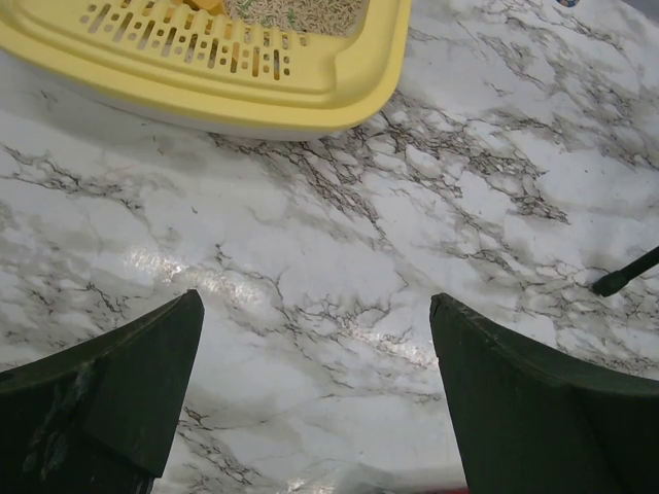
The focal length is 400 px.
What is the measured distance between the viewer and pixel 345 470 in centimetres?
29.8

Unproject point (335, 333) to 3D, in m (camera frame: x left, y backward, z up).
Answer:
(-0.002, -0.319, -0.065)

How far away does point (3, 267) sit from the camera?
271 millimetres

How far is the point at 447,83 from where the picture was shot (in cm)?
40.0

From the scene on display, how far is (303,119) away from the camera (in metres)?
0.259

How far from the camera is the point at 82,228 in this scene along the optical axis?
0.946 ft

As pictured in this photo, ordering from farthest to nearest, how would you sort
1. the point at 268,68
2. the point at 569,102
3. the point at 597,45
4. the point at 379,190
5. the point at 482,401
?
the point at 597,45, the point at 569,102, the point at 379,190, the point at 268,68, the point at 482,401

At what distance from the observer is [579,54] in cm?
45.8

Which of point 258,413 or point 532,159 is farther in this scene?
point 532,159

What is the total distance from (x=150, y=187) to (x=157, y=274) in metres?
0.067

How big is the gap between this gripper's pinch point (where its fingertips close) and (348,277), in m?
0.183

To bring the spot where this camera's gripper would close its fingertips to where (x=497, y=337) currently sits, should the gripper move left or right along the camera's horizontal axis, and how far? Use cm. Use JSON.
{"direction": "right", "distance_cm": 4.7}

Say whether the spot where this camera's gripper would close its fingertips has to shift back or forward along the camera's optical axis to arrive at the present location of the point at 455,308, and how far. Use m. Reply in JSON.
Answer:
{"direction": "back", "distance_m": 0.027}

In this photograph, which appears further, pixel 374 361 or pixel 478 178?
pixel 478 178

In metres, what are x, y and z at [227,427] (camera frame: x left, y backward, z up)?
(0.075, -0.285, -0.125)

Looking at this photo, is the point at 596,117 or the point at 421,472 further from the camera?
the point at 596,117

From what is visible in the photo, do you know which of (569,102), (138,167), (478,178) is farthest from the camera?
(569,102)

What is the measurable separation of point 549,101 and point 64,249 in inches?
18.75

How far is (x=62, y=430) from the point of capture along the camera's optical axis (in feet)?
0.239

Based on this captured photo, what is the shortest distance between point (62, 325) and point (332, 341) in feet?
0.625

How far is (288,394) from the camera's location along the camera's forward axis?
30.0 centimetres

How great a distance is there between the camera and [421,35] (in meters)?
0.405

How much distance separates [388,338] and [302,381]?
7.8 cm

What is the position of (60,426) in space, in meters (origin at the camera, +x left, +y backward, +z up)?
(0.049, -0.072, -0.032)

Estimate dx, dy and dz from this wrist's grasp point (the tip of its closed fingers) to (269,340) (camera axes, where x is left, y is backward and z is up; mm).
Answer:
(41, -156, -48)

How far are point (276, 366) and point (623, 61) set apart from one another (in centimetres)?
52.8

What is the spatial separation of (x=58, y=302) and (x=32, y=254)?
0.125 feet
